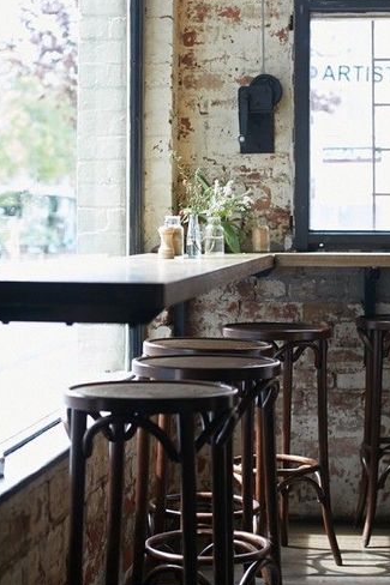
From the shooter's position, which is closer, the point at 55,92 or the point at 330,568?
the point at 55,92

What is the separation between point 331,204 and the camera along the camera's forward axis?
5.67m

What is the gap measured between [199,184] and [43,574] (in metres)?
2.82

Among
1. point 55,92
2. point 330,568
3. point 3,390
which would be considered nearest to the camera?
point 3,390

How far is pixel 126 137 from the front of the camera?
5.23m

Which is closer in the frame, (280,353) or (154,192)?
(280,353)

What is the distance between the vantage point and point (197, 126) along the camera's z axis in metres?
5.68

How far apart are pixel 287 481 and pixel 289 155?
173 centimetres

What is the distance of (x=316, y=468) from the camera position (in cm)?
472

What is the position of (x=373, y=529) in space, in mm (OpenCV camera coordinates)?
(823, 1090, 5434)

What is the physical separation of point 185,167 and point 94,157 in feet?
2.65

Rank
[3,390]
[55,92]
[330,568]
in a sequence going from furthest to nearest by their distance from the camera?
[330,568], [55,92], [3,390]

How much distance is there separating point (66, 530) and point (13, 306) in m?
1.12

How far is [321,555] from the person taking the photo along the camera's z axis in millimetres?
4915

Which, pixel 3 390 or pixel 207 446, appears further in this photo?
pixel 207 446

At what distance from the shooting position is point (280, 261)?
514 centimetres

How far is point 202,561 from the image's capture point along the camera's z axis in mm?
4017

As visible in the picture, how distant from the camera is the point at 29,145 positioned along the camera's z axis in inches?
139

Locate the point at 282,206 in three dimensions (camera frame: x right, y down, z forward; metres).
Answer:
(0.42, -0.41, 5.68)

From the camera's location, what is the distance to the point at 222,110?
5686 mm

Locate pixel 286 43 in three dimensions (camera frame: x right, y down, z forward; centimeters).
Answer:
(44, -119, 565)

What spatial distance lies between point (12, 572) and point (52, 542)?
370 mm

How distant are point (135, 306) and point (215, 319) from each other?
3.25 meters
